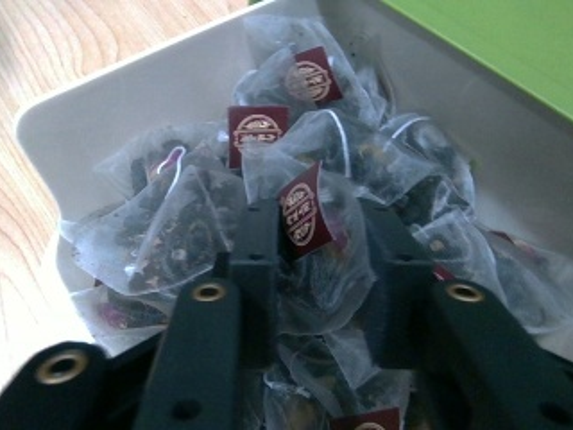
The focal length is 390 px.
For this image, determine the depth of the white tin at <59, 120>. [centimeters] Its depth is about 11.2 centimetres.
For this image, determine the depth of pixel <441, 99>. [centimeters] Its depth is about 14.6 centimetres.
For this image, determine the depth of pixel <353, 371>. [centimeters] Its depth is about 8.4 centimetres.
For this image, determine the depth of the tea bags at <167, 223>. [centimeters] Its depth is about 10.5 centimetres.
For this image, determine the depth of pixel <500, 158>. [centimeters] Its depth is about 14.0 centimetres.
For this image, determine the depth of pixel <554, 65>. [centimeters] Its depth is about 10.8 centimetres.
